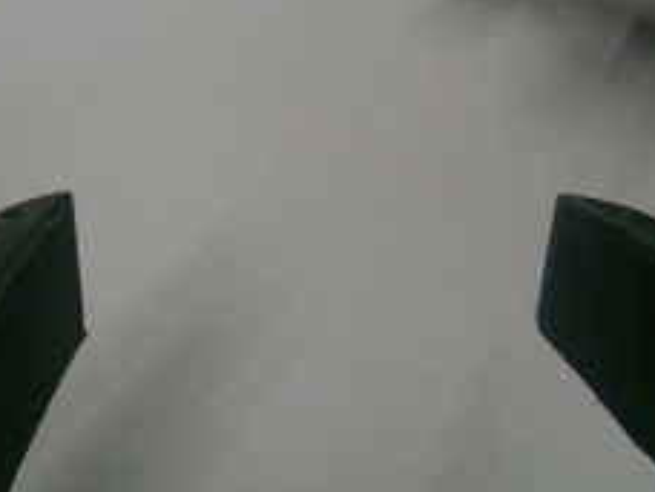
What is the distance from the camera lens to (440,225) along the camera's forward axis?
8.69 inches

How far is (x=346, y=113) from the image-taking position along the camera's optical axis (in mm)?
233

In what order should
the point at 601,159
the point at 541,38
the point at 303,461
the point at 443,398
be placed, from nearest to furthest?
1. the point at 303,461
2. the point at 443,398
3. the point at 601,159
4. the point at 541,38

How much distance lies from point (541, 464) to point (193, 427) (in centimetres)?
9.9

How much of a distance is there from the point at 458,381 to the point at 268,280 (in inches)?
2.46

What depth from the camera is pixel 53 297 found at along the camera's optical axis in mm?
84

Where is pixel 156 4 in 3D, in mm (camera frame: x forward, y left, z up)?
(226, 64, 91)

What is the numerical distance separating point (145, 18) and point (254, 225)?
0.309 feet

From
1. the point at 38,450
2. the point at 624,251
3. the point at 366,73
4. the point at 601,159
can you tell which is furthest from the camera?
the point at 601,159

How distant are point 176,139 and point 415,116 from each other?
9.9 centimetres

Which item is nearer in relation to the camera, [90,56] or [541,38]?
[90,56]

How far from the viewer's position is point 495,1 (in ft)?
1.06

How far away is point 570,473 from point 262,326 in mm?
96

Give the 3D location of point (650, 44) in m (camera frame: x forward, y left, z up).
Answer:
(0.356, -0.173, 0.109)

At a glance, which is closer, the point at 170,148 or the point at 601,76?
the point at 170,148

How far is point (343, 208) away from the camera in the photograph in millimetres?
207

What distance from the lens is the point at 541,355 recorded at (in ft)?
0.68

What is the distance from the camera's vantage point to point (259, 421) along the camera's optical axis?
0.516 feet

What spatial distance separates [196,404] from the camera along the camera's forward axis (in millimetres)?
153

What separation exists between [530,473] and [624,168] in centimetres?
15.6

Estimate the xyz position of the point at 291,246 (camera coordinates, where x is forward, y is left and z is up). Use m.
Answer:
(0.191, 0.011, 0.000)

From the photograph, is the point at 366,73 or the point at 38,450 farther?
the point at 366,73

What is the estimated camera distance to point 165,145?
192 mm
